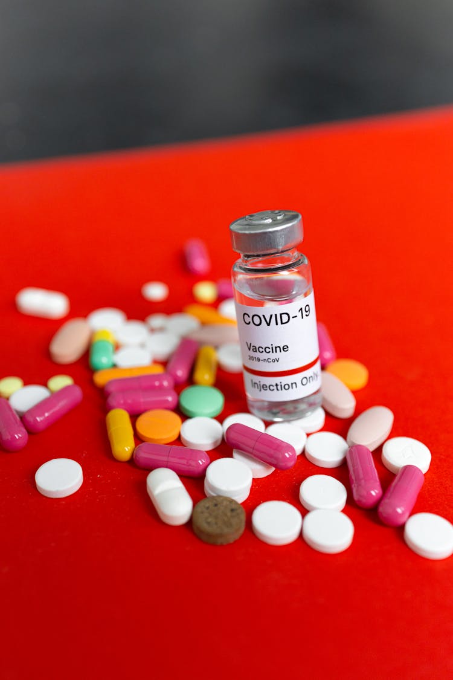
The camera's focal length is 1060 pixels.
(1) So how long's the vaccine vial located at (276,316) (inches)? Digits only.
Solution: 2.3
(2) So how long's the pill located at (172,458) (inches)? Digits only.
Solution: 0.8
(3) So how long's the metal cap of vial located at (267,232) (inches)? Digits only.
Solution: 0.7
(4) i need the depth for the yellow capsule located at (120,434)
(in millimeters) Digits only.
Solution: 296
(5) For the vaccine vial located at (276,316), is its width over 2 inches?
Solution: No.
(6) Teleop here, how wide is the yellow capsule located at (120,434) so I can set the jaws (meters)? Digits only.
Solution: 0.007
